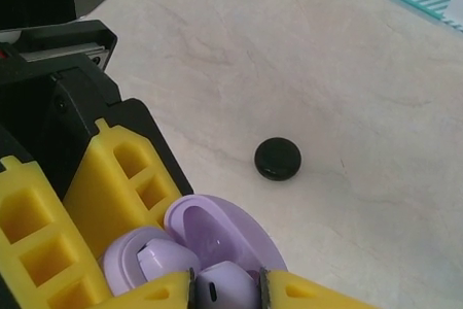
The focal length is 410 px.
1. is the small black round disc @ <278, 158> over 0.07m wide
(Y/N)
N
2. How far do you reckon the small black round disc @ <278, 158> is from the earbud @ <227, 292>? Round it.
0.35m
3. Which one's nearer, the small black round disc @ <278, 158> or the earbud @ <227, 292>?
the earbud
